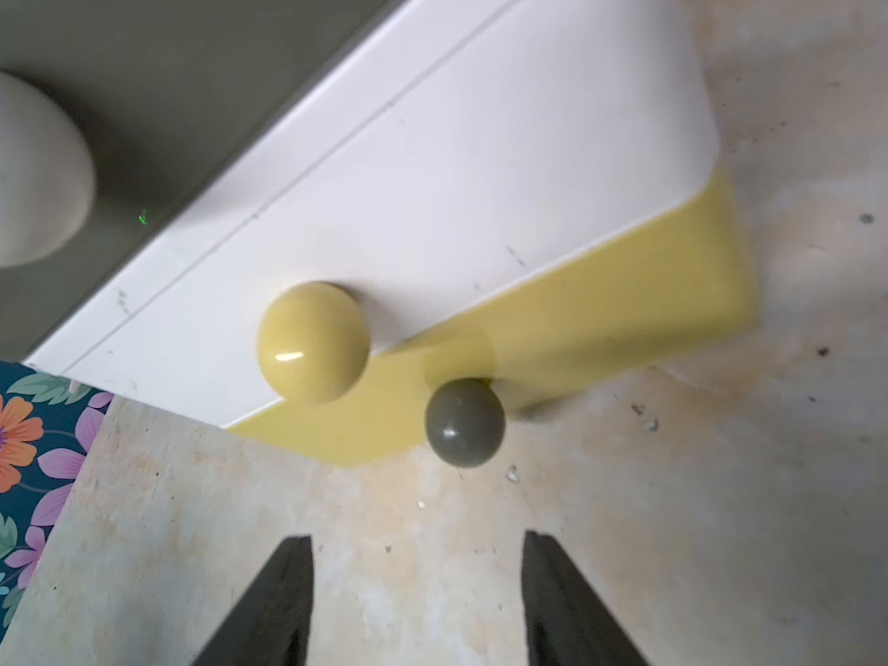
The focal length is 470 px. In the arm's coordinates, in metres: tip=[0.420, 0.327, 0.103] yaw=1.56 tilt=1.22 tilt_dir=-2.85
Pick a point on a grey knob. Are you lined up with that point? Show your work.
Grey knob: at (465, 421)
Going straight down, the gripper lands at: (580, 605)
Offset right in the picture ~ -0.009 m
Offset up in the picture ~ 0.046 m
Picture right, in the arm's axes = (cos(yaw), sin(yaw)) = (cos(1.56), sin(1.56)) = (0.011, 1.000)
Picture up, in the arm's axes = (-sin(yaw), cos(yaw)) = (-1.000, 0.011)
Move = offset right * picture right + offset up * picture up = -0.009 * (0.011, 1.000) + 0.046 * (-1.000, 0.011) = (-0.046, -0.008) m
Goal = tip + move = (0.420, 0.327) + (-0.046, -0.008) = (0.374, 0.319) m
Length of the move = sqrt((-0.046)**2 + (-0.008)**2) = 0.047 m
Lined up (within 0.02 m)? 0.047 >= 0.02, so no
